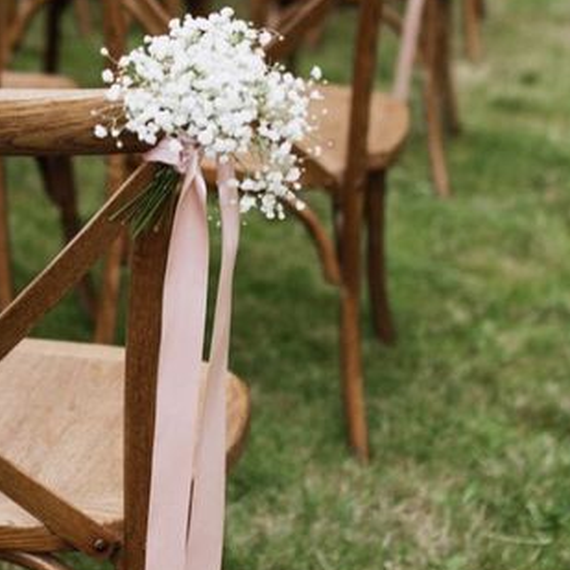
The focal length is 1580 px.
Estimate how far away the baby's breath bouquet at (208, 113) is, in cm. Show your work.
Edges: (102, 50), (303, 151)
Physical size: about 24.9 cm
Size in the image = sqrt((303 - 102)^2 + (151 - 50)^2) = 225 px
Distance from the camera = focal length * physical size / size in the image = 1580 * 24.9 / 225 = 174.9 cm
